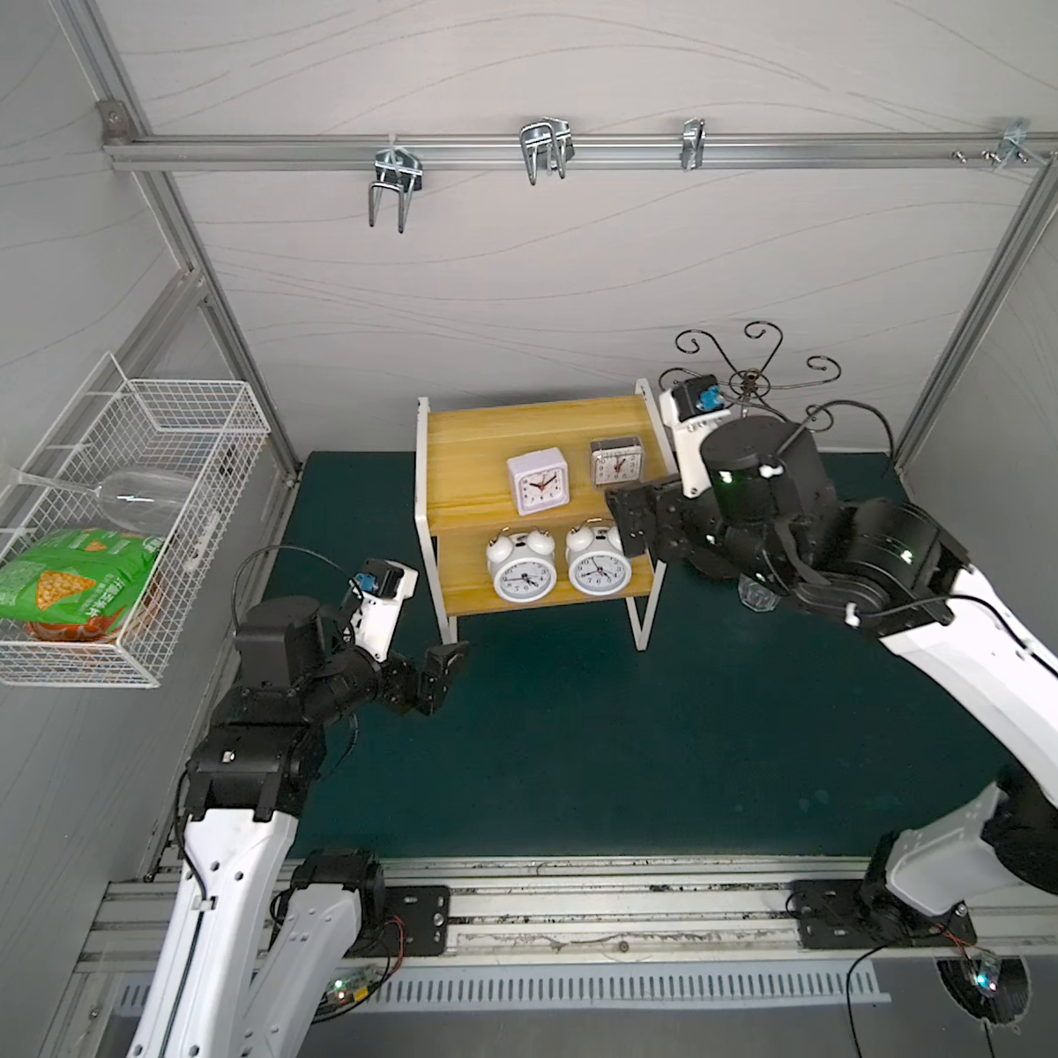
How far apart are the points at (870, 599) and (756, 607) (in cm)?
65.0
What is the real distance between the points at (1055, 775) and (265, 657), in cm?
56.4
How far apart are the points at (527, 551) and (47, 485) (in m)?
0.50
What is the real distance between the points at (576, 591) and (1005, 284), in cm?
80.2
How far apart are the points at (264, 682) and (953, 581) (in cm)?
50.7
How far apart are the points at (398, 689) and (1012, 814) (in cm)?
51.5
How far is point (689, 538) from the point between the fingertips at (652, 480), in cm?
10.1
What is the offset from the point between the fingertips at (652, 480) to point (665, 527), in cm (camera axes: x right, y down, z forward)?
-0.2, 4.4, -9.6
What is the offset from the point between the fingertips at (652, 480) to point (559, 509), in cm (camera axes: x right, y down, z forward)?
-9.3, 2.6, 7.7
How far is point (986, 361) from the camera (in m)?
1.04
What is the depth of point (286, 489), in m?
1.25
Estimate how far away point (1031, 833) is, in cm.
45.5
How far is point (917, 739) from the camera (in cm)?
43.3
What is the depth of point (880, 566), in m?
0.40
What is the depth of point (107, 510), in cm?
64.7
